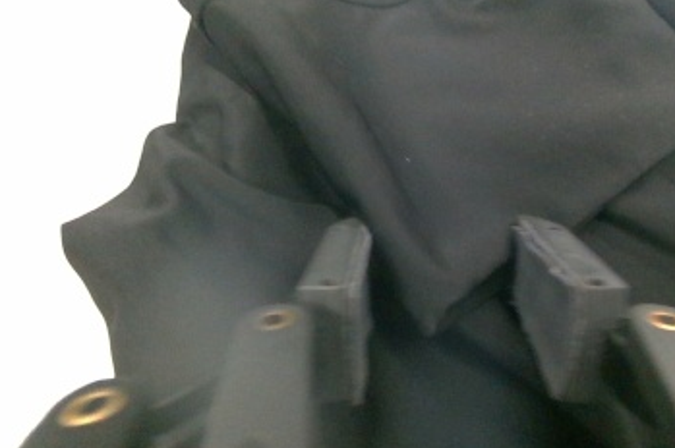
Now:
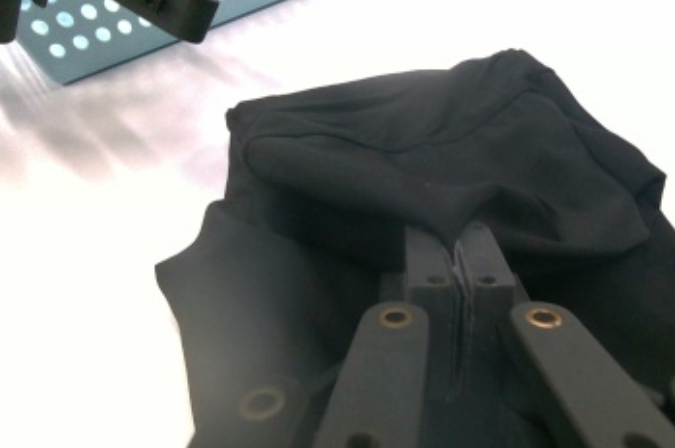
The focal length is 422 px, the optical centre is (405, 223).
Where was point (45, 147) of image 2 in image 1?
out of view
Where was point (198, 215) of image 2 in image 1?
[143, 146]
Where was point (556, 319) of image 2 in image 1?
on the gripper
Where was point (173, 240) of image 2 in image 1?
[106, 183]
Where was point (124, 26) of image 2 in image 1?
out of view
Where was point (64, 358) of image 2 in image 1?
out of view
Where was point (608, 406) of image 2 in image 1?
on the gripper
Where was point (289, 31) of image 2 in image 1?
out of view
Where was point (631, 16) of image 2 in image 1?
out of view
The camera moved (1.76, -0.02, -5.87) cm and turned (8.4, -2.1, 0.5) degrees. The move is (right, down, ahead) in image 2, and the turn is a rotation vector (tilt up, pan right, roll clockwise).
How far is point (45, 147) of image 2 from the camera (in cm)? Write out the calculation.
Same point in image 1: out of view, so can't triangulate
Depth ~ 25.2 cm
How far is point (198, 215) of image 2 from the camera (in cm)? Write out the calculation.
Same point in image 1: (143, 146)
Lens distortion: small
Without the rotation = (143, 146) rotated by (-8.4, 2.1, -0.5) degrees = (167, 212)
Shift in x = 167 - 198 = -31 px
Pixels from centre = 167 - 405 = -238 px
Depth = (focal length * move right - pixels from centre * move ahead) / shift = (422 * 1.76 - (-238) * (-5.87)) / (-31) = (742.72 - 1397.06) / (-31) = -654.34 / (-31) = 21.1 cm
